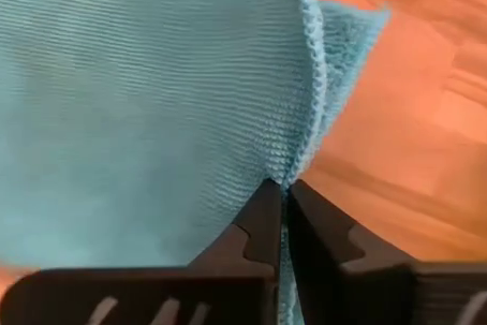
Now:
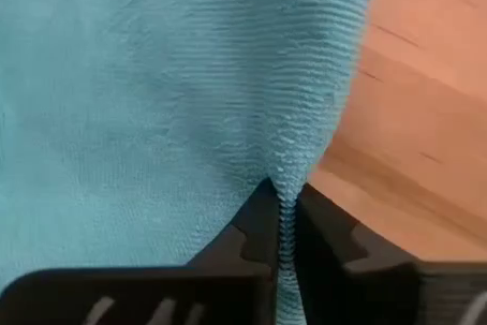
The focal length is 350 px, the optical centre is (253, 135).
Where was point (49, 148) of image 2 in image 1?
out of view
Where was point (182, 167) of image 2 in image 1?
[90, 134]
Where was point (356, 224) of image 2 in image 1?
on the gripper
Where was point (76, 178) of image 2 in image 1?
[6, 151]
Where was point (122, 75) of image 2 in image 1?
[39, 68]
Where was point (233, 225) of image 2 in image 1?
on the gripper
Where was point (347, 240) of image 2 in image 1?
on the gripper
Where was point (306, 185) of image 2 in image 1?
on the gripper
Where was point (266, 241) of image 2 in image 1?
on the gripper
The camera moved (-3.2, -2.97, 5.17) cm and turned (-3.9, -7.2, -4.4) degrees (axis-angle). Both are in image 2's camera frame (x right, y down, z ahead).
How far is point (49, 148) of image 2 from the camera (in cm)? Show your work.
Same point in image 1: out of view, so can't triangulate
Depth ≈ 13.5 cm
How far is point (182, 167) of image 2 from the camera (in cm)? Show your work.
Same point in image 1: (90, 134)
Lens distortion: small
With the camera's turn undone = (90, 134) rotated by (3.9, 7.2, 4.4) degrees = (142, 100)
Shift in y = 100 − 167 = -67 px
Pixels from centre = 100 − 135 = -35 px
Depth = (focal length × move down − pixels from centre × move ahead) / shift = (350 × (-2.97) − (-35) × 5.17) / (-67) = (-1039.5 − (-180.95)) / (-67) = -858.55 / (-67) = 12.8 cm
